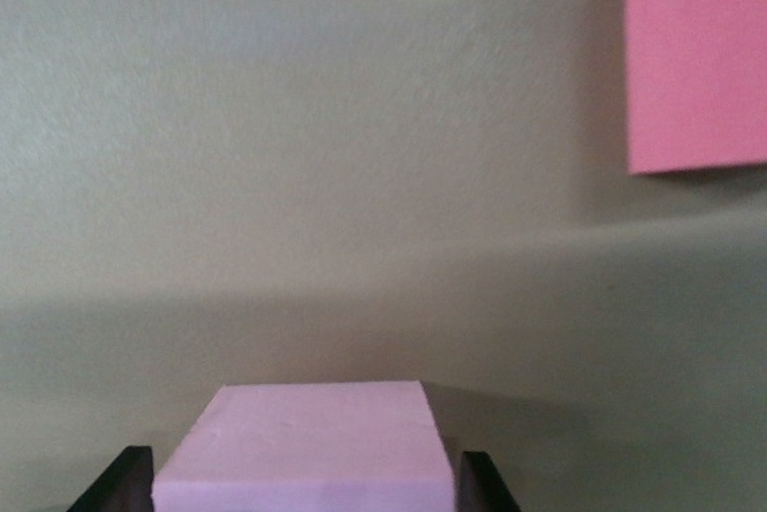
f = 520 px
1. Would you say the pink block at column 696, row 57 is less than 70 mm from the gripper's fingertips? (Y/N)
N
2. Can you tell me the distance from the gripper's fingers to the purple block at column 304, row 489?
roughly 6.1 cm
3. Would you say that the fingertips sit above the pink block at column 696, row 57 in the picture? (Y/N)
N
